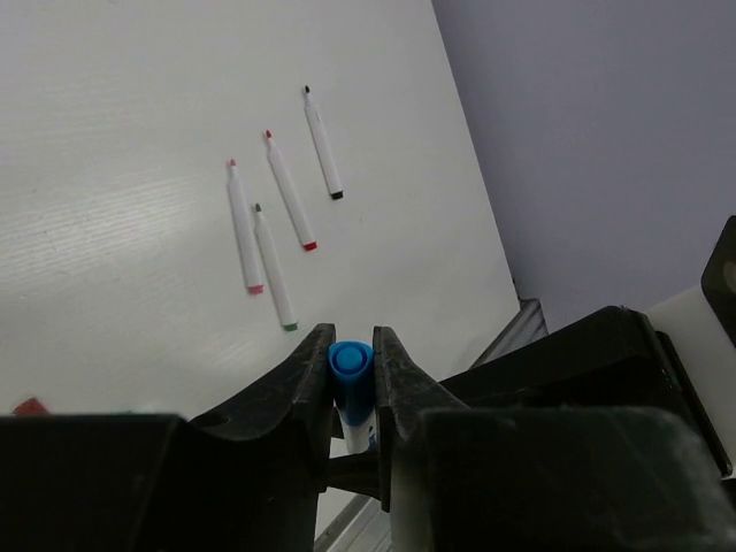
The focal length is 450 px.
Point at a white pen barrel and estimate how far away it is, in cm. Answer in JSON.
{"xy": [313, 114], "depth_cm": 43.3}
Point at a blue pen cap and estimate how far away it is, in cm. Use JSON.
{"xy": [351, 357], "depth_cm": 11.8}
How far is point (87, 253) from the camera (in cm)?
28.6
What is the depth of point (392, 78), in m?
0.541
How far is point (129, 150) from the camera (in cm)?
31.1
